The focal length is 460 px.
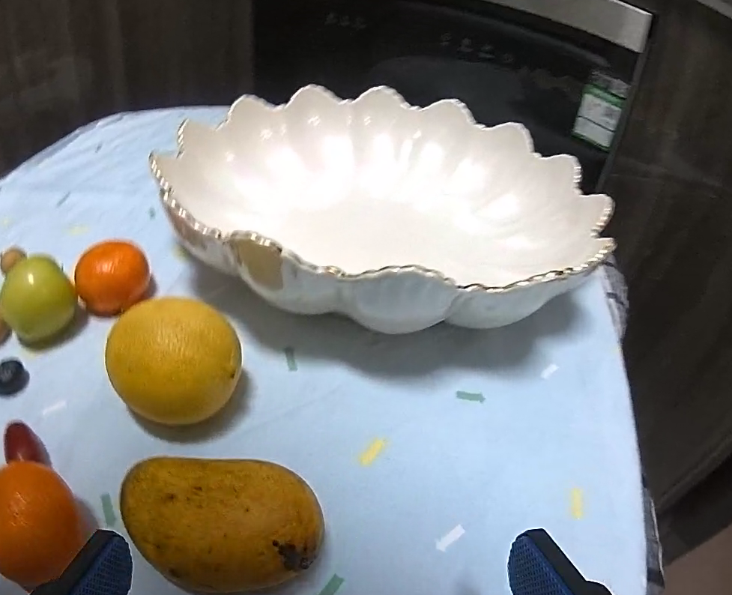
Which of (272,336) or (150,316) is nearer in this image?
(150,316)

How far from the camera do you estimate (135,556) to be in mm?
137

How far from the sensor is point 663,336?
1.616 feet

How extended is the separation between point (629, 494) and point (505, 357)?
0.10m

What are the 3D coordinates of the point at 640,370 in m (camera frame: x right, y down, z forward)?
(0.368, 0.077, 0.535)

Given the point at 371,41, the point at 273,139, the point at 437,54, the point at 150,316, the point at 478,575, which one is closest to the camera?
the point at 478,575

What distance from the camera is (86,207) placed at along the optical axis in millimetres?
329

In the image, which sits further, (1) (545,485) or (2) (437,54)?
(2) (437,54)

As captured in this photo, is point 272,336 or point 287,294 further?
point 272,336

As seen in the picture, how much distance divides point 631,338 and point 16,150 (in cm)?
87.9

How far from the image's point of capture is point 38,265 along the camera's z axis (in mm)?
205

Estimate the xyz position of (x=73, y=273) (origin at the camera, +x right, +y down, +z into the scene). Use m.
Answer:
(-0.194, -0.026, 0.267)

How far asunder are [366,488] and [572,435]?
0.350ft

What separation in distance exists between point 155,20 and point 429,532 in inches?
30.34

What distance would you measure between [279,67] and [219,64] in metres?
0.12

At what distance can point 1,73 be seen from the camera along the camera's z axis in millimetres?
431

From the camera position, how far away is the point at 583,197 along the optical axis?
0.29 metres

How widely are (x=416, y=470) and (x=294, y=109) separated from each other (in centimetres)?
30.8

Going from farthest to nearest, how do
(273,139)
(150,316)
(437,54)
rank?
(437,54), (273,139), (150,316)

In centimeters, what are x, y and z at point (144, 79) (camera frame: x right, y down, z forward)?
(-33.8, -37.4, 63.1)

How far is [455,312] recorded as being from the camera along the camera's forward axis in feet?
0.66

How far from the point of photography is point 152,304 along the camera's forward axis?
0.18m

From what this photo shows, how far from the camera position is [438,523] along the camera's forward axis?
0.543ft
